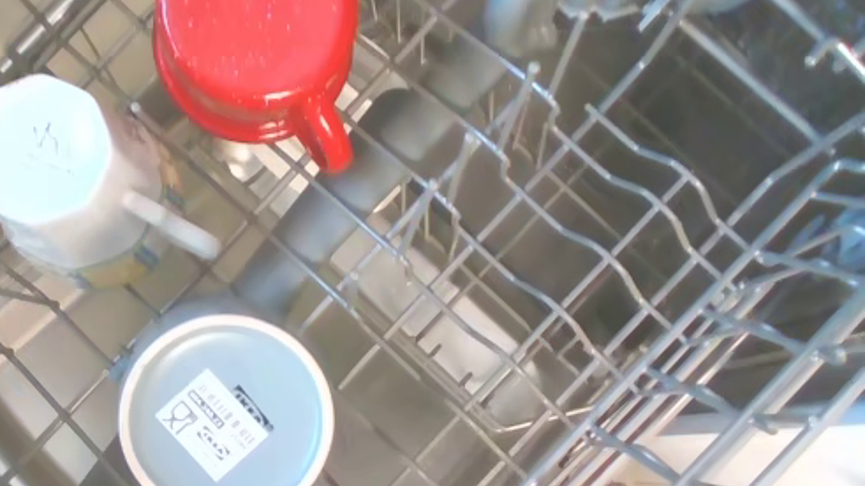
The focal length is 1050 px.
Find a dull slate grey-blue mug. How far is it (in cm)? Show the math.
Location: (229, 423)
Edge pixels: (119, 433), (334, 418)
Size in pixels = √((334 − 119)² + (433 − 418)²) = 216 px
True size ≈ 7.5 cm
Distance = focal length × true size ÷ size in pixels = 1050 × 7.5 ÷ 216 = 36.5 cm
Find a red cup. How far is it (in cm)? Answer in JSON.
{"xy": [258, 29], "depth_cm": 44.7}
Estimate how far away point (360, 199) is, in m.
0.495
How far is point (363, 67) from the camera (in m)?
0.517
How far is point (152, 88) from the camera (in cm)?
50.0
